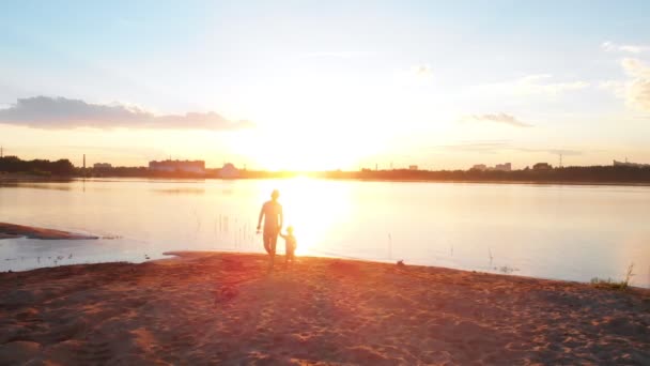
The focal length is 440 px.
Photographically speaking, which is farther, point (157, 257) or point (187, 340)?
point (157, 257)

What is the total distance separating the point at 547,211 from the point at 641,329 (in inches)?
1701

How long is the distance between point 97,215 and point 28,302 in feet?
99.4

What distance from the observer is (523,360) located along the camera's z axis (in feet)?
24.1

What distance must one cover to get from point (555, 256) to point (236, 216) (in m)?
26.5

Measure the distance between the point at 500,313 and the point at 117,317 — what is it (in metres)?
8.26

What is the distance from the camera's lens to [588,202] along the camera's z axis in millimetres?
59344

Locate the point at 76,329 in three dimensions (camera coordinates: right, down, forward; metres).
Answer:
(-4.67, 2.74, 8.22)

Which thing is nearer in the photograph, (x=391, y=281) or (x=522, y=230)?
(x=391, y=281)

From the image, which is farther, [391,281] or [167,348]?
[391,281]

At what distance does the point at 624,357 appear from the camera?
24.1 ft

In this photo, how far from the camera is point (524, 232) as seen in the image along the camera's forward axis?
105 ft

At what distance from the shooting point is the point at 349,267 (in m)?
15.3

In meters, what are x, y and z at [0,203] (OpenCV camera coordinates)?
(-33.83, 2.17, 45.56)

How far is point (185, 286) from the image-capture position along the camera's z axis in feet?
37.9

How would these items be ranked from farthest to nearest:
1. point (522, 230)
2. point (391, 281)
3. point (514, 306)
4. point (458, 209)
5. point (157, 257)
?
point (458, 209) > point (522, 230) > point (157, 257) > point (391, 281) > point (514, 306)

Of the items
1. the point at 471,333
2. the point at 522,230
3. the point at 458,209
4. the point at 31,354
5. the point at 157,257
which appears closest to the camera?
the point at 31,354

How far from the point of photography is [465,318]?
9.50 m

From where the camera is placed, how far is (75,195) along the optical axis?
61.2m

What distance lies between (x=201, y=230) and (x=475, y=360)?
85.0 feet

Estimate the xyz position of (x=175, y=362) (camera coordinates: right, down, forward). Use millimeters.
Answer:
(-2394, 2874, 7016)

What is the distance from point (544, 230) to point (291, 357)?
31.0 metres

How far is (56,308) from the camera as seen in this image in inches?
368
